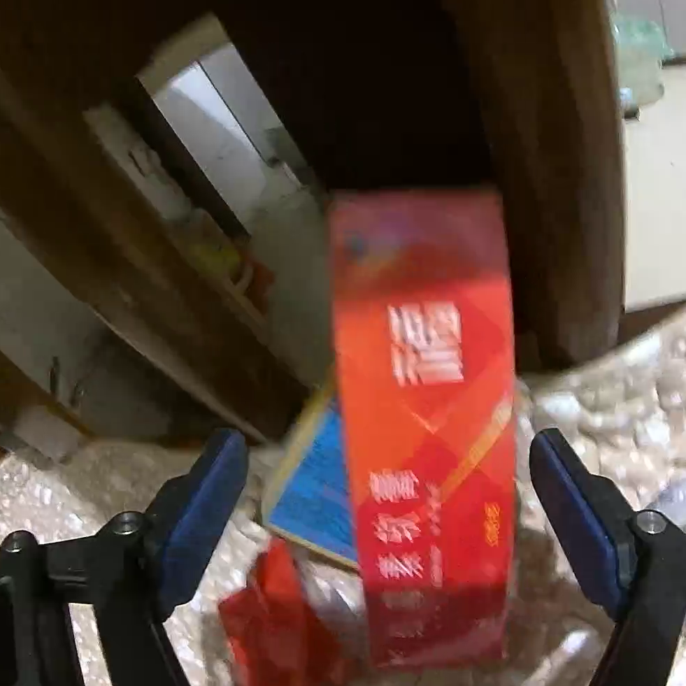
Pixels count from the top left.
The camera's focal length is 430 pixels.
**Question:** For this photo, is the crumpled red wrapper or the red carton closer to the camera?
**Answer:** red carton

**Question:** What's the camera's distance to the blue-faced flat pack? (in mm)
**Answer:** 125

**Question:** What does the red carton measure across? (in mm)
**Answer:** 39

